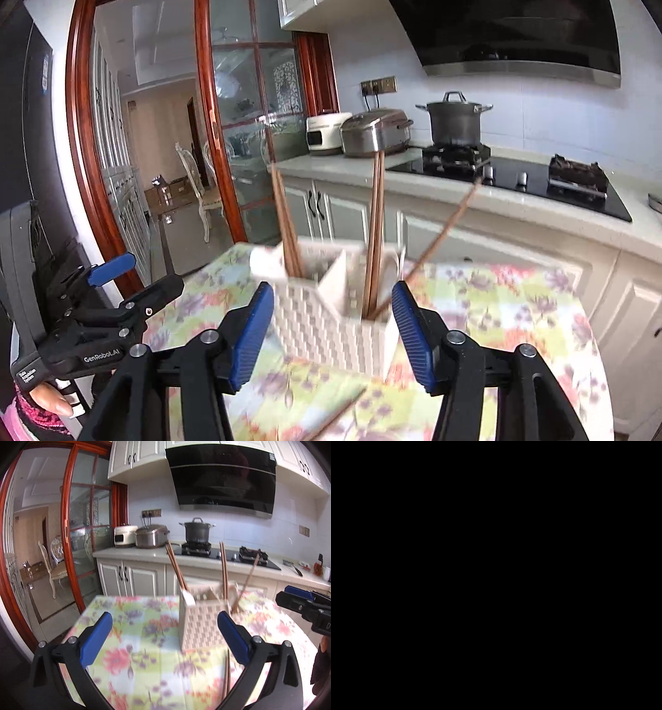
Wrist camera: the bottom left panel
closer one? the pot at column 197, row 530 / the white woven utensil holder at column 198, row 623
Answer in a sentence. Comparing the pot at column 197, row 530 with the white woven utensil holder at column 198, row 623, the nearer to the camera is the white woven utensil holder.
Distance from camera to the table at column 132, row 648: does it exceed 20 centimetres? yes
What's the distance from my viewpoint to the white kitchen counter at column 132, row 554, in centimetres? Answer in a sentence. From the lens, the white kitchen counter at column 132, row 554 is about 94 centimetres away.
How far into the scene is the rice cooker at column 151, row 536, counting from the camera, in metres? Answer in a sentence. The estimated depth of the rice cooker at column 151, row 536 from the camera is 1.05 metres.
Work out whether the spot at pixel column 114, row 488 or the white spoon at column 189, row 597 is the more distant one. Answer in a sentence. Given the spot at pixel column 114, row 488 and the white spoon at column 189, row 597, the farther one from the lens is the spot at pixel column 114, row 488.
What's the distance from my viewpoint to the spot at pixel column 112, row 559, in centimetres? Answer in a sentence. The range from the camera to the spot at pixel column 112, row 559 is 104 centimetres.
